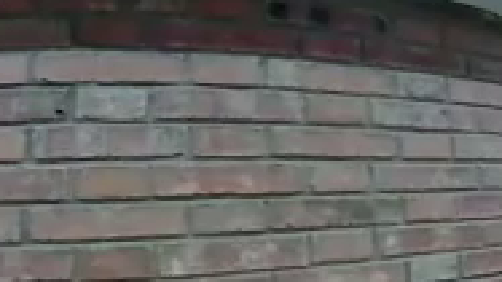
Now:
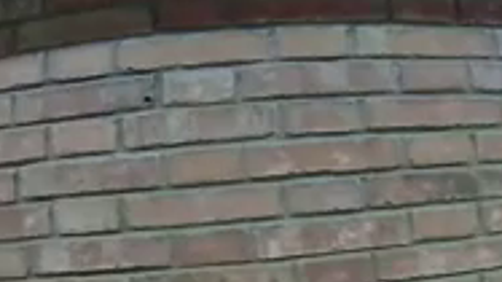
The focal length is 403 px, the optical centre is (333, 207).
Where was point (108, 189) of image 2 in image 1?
[13, 199]
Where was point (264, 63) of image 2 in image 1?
[177, 85]
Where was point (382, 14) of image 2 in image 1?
[293, 50]
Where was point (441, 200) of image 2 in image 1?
[339, 225]
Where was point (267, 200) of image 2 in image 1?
[171, 218]
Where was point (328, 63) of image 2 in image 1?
[239, 90]
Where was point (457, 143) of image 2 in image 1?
[356, 173]
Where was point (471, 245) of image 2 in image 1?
[366, 268]
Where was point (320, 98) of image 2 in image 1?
[229, 123]
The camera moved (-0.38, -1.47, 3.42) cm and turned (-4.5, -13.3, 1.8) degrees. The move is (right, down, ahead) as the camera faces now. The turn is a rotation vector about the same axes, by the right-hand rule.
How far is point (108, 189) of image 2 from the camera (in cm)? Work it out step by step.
Match in image 1: (13, 199)
Lens distortion: too large to triangulate
Depth ≈ 55.2 cm
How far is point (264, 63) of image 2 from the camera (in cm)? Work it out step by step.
Match in image 1: (177, 85)
Lens distortion: too large to triangulate
Depth ≈ 57.6 cm
